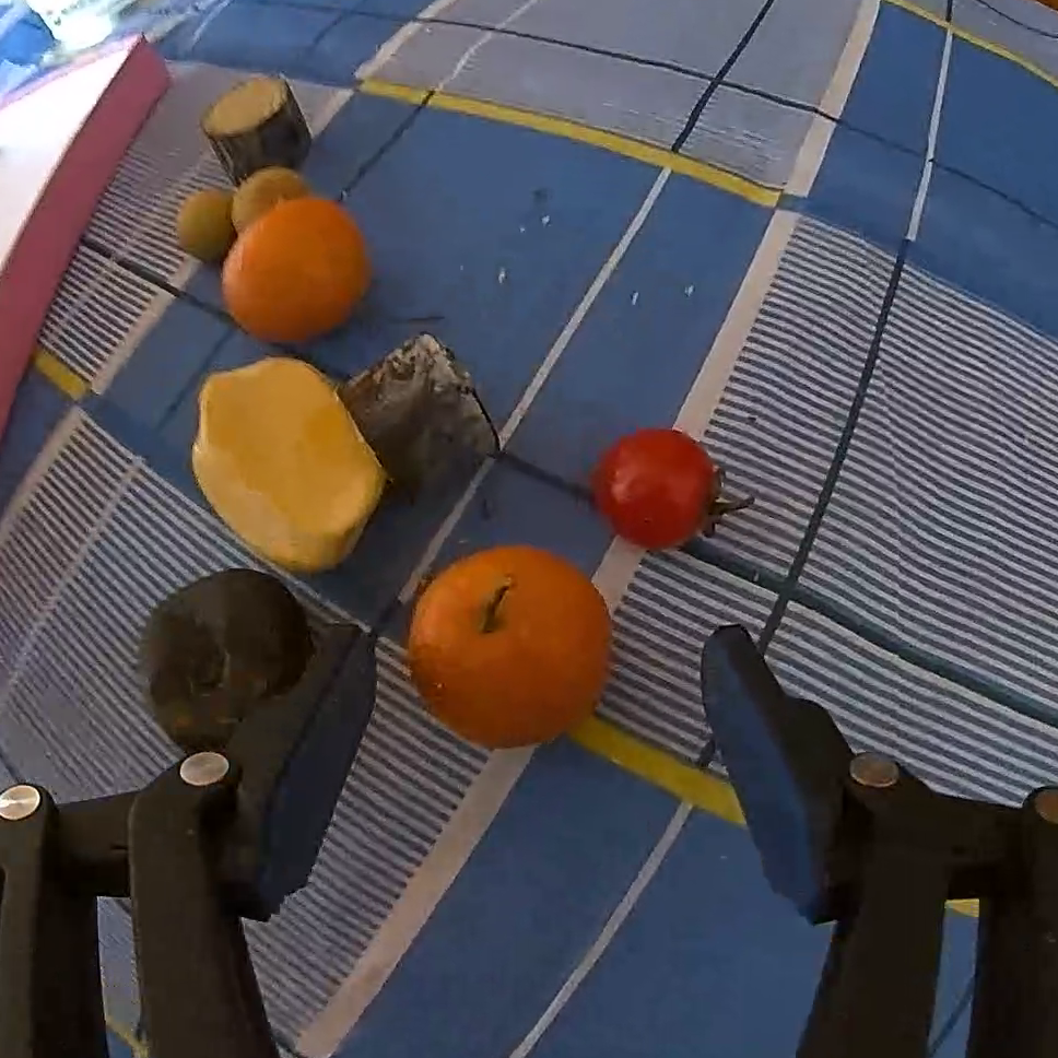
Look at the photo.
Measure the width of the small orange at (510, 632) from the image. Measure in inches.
1.5
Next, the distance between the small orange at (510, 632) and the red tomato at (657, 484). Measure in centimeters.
4.3
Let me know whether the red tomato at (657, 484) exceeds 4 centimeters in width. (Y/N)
N
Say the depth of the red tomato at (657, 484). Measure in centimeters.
13.4
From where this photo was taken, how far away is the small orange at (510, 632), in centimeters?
11.3
